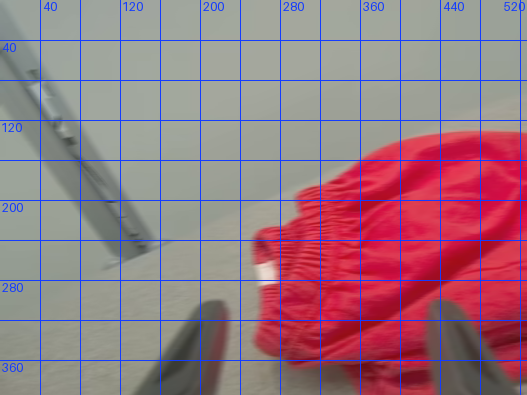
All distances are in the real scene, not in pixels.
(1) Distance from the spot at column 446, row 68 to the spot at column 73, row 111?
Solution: It comes to 0.481 meters.
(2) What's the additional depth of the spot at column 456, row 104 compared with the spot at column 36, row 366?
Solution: Looks like 0.389 meters.
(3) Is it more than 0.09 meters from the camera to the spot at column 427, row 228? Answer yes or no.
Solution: yes
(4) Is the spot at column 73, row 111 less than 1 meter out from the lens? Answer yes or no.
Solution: yes
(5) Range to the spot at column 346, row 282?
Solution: The camera is 0.187 meters from the spot at column 346, row 282.
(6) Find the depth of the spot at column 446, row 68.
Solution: 0.667 meters, roughly.
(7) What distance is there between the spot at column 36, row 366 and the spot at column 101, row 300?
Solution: Roughly 0.065 meters.
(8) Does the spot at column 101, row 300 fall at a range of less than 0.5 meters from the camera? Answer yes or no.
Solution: yes
